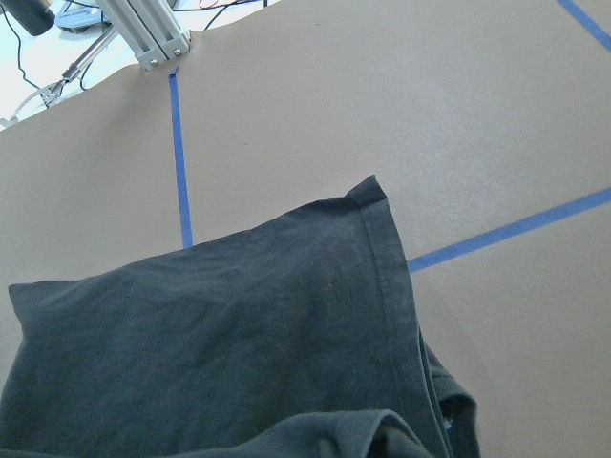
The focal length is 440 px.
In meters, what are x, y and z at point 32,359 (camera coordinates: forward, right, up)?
(0.372, -0.231, -0.111)

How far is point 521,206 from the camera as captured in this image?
31.9 centimetres

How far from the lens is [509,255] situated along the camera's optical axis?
304mm

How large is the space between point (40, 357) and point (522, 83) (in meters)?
0.47

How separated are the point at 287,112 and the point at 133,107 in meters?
0.21

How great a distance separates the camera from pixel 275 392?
0.30m

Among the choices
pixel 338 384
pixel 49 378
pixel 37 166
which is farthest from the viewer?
pixel 37 166

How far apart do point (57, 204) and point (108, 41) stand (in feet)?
1.52

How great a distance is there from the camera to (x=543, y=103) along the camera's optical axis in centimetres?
35.7

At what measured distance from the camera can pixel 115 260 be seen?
41.7cm

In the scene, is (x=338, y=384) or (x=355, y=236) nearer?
(x=338, y=384)

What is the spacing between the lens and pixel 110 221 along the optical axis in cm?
44.7

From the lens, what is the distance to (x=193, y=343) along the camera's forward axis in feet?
1.10

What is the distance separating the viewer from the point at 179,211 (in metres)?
0.42

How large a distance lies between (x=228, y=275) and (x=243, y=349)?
6.5 cm

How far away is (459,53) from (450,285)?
0.767 feet

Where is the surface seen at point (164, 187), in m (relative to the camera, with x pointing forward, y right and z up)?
(0.447, -0.144, 0.041)

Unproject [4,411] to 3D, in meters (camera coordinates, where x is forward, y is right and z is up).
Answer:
(0.355, -0.245, -0.149)

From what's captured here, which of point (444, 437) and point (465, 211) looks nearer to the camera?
point (444, 437)

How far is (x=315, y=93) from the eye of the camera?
1.468 feet

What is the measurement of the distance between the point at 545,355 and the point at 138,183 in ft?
1.30

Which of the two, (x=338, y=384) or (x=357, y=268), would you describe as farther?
(x=357, y=268)

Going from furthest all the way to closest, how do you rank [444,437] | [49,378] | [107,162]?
[107,162], [49,378], [444,437]
